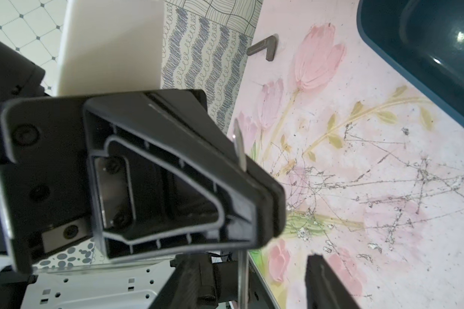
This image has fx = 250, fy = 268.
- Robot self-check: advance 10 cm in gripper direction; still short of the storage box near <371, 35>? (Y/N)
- Y
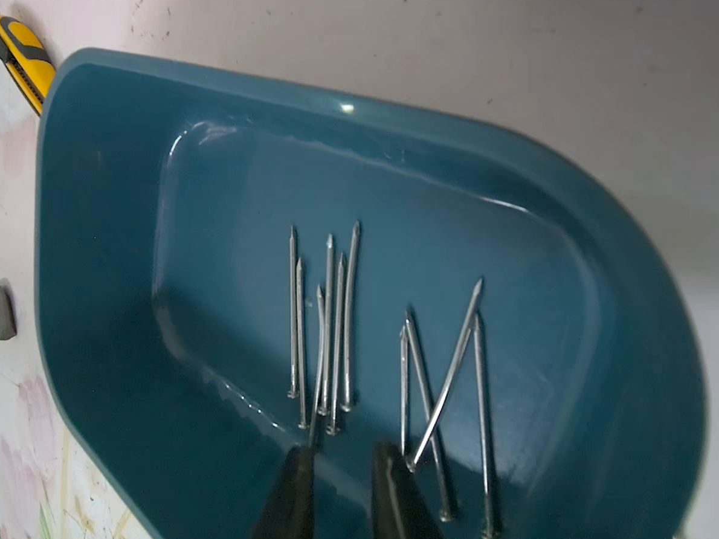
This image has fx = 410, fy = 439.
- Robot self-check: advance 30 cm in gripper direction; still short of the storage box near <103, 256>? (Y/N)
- N
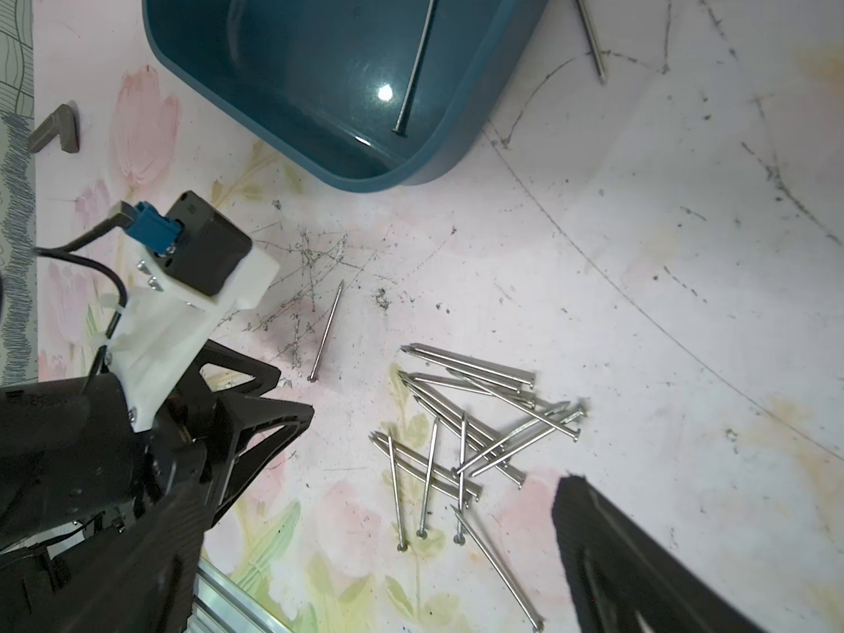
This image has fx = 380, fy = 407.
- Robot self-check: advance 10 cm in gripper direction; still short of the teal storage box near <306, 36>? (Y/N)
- Y
